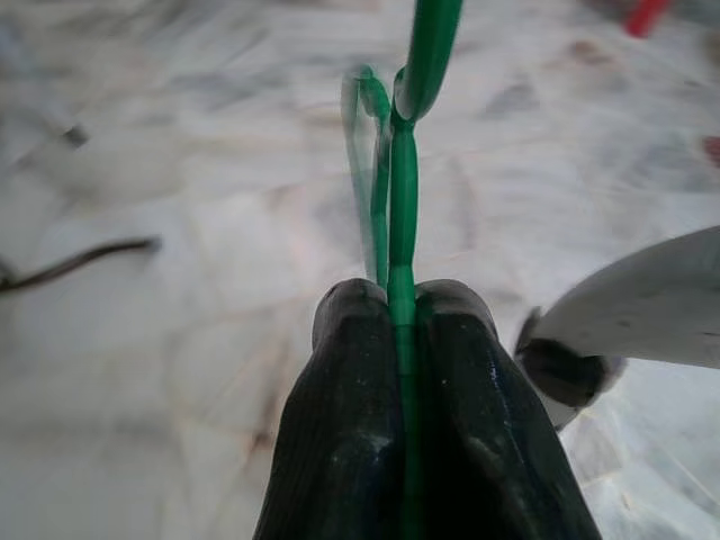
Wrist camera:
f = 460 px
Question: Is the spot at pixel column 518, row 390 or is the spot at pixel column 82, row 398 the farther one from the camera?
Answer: the spot at pixel column 82, row 398

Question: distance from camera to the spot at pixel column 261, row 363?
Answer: around 0.803 metres

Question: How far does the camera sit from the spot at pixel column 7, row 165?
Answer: around 0.919 metres

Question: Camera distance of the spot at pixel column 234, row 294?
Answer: around 0.848 metres

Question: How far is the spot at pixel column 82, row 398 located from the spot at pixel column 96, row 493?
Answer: around 0.158 metres

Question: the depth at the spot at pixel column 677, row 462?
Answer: around 0.789 metres

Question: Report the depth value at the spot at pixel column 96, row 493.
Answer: around 0.760 metres

